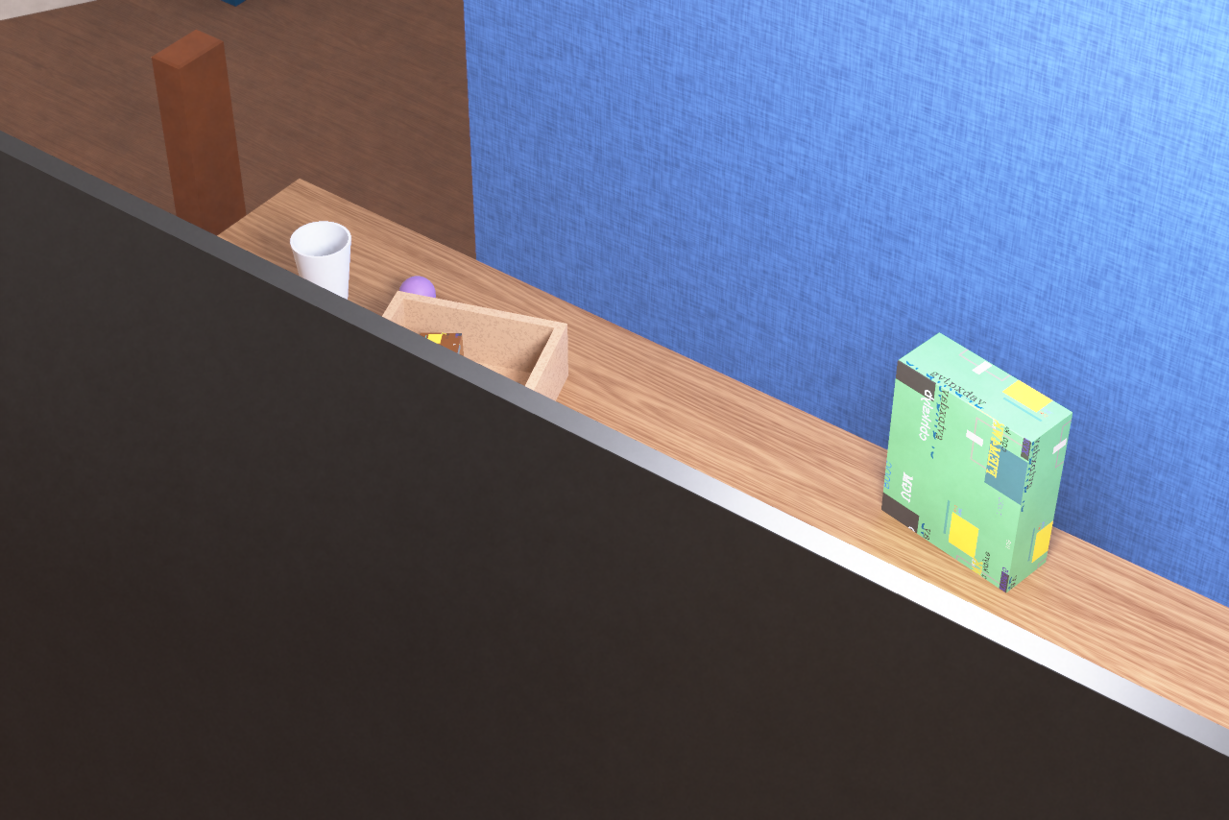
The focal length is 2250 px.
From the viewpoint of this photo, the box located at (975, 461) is 7.3 feet away.
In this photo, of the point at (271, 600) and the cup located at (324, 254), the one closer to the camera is the point at (271, 600).
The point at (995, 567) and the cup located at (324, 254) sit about 2.9 feet from each other.
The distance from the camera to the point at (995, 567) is 7.4 feet.
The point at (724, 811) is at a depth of 5.7 feet.
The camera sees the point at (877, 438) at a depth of 9.7 feet.
